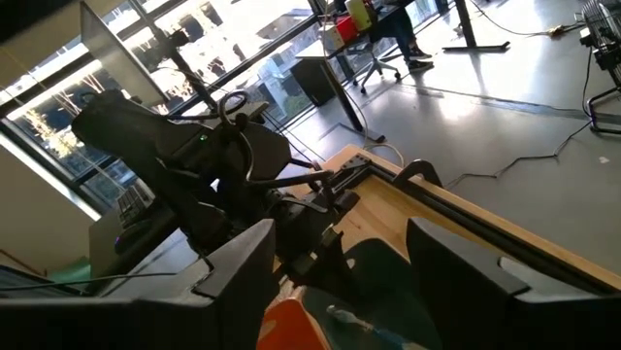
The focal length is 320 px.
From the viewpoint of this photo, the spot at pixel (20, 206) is 2.90 meters away.
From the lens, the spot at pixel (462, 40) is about 3.16 meters away.
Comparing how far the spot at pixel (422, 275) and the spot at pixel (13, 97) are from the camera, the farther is the spot at pixel (13, 97).
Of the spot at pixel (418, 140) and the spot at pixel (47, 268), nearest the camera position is the spot at pixel (418, 140).
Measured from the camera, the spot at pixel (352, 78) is 3.61 meters away.
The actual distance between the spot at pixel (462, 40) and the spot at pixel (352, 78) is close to 1.18 meters.
